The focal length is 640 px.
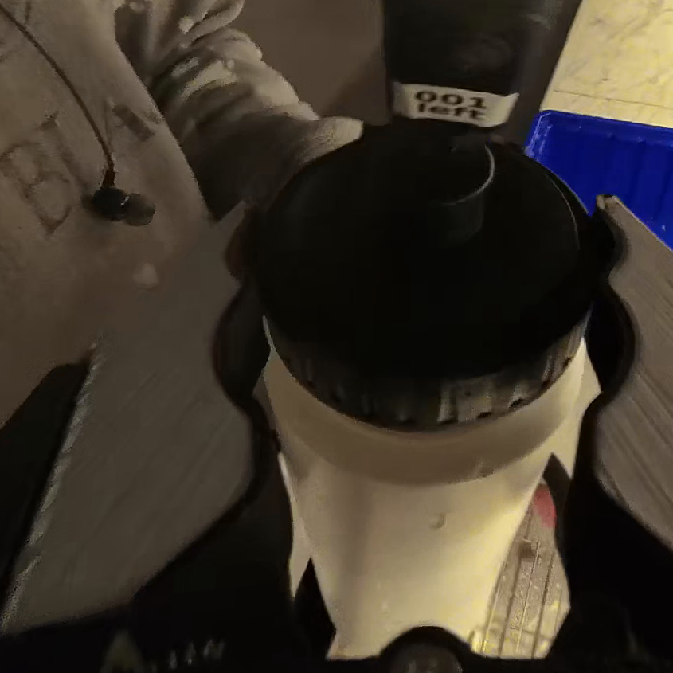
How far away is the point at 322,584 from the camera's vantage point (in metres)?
0.185

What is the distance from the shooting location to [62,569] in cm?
7.1

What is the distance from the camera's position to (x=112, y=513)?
0.249 ft

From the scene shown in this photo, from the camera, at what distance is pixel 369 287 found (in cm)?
10.5

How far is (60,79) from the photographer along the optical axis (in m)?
0.268

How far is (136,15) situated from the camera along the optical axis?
1.109 ft

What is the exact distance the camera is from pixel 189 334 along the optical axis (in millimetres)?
99

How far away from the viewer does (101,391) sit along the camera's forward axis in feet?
0.300

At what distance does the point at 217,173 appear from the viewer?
1.143 feet
